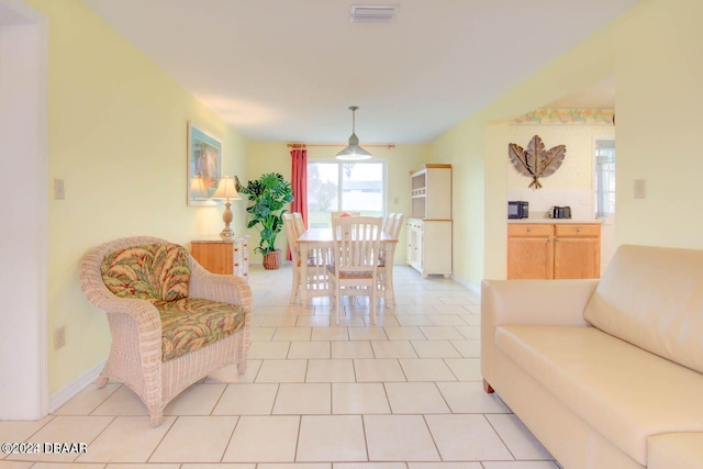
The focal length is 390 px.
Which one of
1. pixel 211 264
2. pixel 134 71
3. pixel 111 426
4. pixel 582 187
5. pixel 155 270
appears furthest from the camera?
pixel 582 187

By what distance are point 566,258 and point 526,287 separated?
3.08 m

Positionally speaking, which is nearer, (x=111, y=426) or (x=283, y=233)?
(x=111, y=426)

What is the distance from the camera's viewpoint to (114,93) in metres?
2.63

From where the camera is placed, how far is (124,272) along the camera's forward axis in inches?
89.0

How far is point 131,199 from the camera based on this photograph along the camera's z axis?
2861mm

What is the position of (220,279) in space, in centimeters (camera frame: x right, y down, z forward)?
(-84, 29, 247)

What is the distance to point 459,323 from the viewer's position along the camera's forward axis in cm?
349

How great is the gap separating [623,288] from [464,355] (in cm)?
118

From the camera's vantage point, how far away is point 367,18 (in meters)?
2.45

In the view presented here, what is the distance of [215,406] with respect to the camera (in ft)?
6.66

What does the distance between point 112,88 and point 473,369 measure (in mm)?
3048

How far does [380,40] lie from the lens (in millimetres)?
2779

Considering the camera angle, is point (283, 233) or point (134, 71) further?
point (283, 233)

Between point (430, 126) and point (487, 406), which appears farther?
point (430, 126)

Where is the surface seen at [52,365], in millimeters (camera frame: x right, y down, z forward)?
(-1575, 688, 2029)

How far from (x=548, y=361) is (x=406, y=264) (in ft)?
18.6

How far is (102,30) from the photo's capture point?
2.50 m

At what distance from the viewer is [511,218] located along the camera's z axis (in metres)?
5.03

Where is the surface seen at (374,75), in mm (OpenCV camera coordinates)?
(203, -1439, 3484)

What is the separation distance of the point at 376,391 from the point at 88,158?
7.24 ft

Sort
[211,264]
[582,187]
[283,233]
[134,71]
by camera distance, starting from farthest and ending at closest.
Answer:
[283,233]
[582,187]
[211,264]
[134,71]

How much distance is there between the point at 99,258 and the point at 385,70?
262 cm
